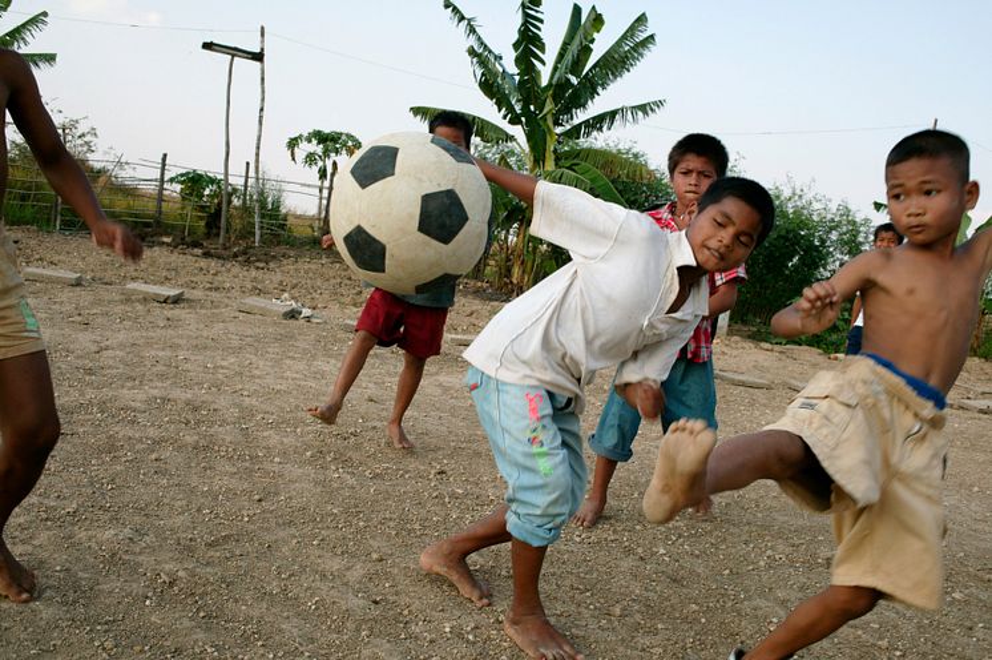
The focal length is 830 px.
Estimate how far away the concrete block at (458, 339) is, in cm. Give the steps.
Endpoints: (445, 338), (473, 340)
Real span ≈ 28.7 cm
Span in pixels = √((473 - 445)² + (340 - 338)²) = 28 px
Depth = focal length × real span / span in pixels = 830 × 28.7 / 28 = 850.8 cm
